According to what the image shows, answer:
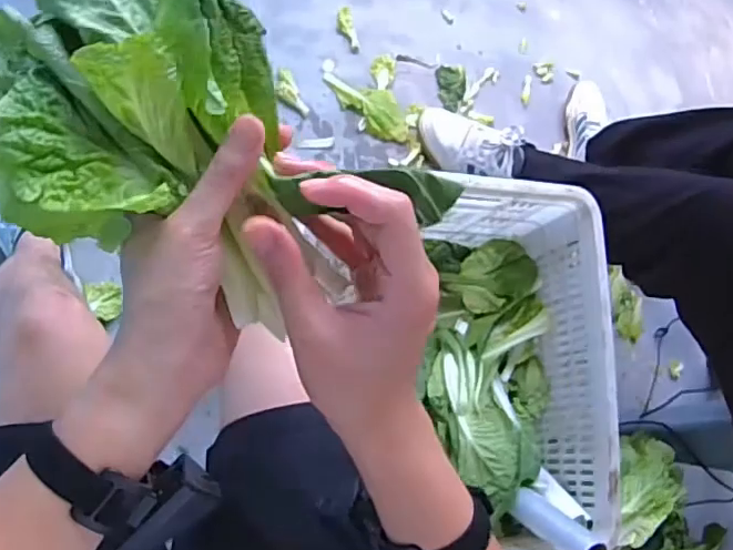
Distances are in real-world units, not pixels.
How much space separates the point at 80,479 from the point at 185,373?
76mm

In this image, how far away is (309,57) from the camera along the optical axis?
119.6 cm

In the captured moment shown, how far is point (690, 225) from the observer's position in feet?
3.067

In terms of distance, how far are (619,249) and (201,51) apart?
0.876 m

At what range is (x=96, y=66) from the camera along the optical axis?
0.294 metres

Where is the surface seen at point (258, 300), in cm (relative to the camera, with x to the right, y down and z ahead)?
(-5.6, 1.3, 35.5)

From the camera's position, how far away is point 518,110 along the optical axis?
1.345 m

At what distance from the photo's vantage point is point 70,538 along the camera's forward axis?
29.9 cm

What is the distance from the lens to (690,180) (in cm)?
92.9

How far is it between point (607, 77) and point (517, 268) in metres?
0.647

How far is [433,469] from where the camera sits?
0.361 m

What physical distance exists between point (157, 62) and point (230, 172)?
0.065 meters

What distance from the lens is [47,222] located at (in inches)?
12.79

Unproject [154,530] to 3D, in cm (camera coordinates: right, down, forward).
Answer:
(-11.5, 14.7, 35.5)

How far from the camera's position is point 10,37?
30.8cm

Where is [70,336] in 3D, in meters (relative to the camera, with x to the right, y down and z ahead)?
(-0.213, 0.047, 0.463)
